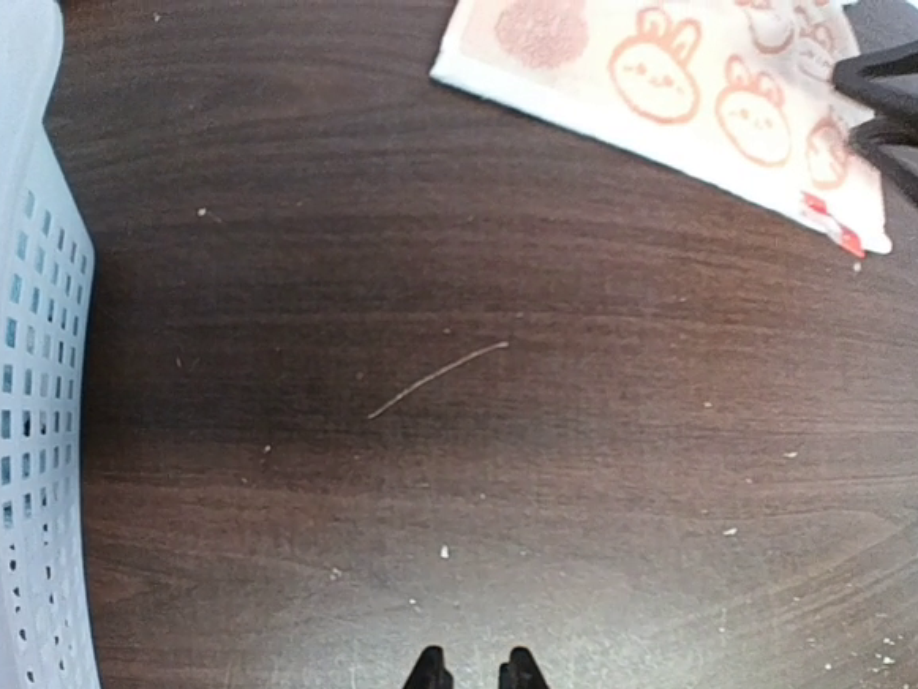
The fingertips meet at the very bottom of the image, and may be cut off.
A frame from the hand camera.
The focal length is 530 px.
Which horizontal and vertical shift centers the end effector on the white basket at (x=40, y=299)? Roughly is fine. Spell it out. twelve centimetres to the left / six centimetres up
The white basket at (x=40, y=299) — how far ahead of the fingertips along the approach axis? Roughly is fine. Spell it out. five centimetres
